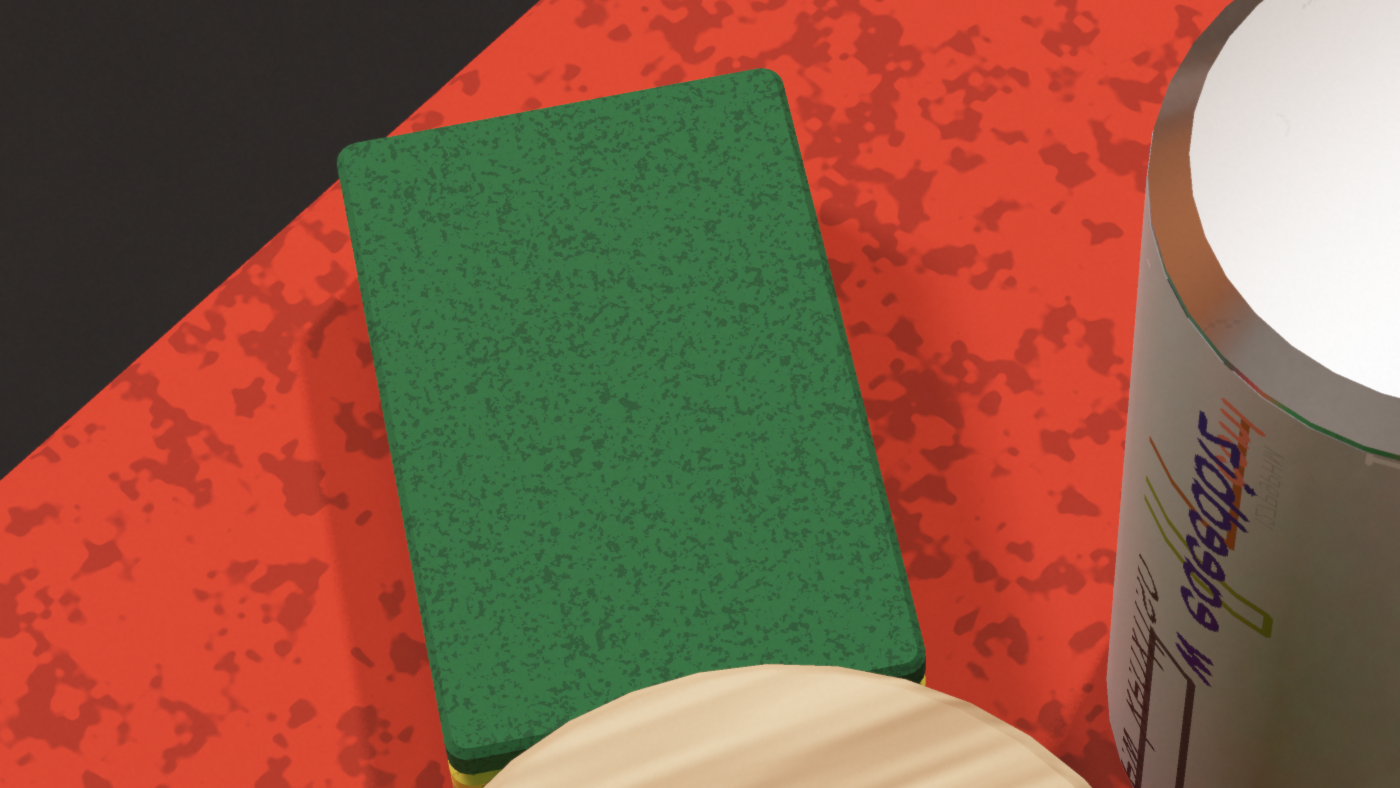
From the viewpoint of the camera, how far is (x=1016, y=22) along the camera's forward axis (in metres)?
0.61

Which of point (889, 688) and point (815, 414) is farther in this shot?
point (815, 414)

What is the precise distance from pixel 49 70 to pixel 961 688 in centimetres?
108.1

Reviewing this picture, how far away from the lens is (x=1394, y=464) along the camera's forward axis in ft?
1.44

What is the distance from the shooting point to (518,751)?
0.53m

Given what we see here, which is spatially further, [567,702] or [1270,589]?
[567,702]

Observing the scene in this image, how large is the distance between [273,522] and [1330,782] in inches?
5.82

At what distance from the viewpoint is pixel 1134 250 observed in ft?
1.94

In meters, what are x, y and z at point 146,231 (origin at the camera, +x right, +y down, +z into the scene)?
(-0.192, -0.057, 1.559)

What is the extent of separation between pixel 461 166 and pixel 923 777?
15.1 centimetres

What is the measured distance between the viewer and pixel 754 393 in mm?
549

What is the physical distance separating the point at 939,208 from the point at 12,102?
40.72 inches

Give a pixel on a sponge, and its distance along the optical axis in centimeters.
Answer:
[619, 407], 54.8 centimeters

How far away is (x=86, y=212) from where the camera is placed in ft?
5.13

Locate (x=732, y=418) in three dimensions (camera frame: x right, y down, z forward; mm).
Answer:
(4, 3, 547)

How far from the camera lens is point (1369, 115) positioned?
45.4 cm

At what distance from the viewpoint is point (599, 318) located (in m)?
0.56

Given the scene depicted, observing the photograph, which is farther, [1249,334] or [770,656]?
[770,656]
